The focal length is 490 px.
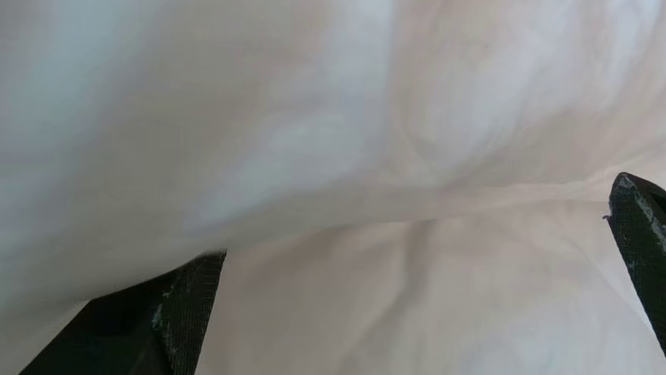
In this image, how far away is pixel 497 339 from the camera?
23.0cm

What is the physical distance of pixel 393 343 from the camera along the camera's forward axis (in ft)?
0.690

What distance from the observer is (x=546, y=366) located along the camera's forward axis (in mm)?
231

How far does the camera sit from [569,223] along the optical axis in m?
0.297

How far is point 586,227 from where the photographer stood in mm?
304

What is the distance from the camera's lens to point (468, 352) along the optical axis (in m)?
0.220
